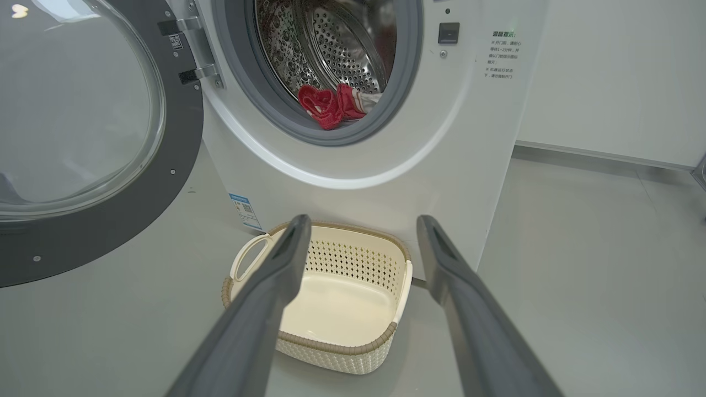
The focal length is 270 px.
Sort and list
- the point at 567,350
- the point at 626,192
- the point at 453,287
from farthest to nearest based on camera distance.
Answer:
the point at 626,192, the point at 567,350, the point at 453,287

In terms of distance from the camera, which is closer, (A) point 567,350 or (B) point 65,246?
(B) point 65,246

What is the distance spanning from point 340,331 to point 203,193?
0.65 m

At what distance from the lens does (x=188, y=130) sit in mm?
420

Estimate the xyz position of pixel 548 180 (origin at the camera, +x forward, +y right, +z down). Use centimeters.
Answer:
(77.4, 56.9, -5.0)

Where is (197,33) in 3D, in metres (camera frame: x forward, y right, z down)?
(0.403, -0.233, -0.249)

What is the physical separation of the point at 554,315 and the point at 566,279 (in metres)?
0.10

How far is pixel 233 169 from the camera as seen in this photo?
1.812ft

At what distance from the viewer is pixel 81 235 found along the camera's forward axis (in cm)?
32.1

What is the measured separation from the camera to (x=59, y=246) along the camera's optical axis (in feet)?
0.99

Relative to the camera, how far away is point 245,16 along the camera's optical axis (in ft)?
1.35

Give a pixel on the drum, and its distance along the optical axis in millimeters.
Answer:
(342,50), 656 millimeters

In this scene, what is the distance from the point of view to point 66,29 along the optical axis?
0.27 m

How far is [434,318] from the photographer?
0.48 metres

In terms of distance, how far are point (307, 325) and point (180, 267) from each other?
35.6 cm

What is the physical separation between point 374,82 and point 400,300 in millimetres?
532

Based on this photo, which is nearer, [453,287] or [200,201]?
[453,287]

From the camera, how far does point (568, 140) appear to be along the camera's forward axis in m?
0.77
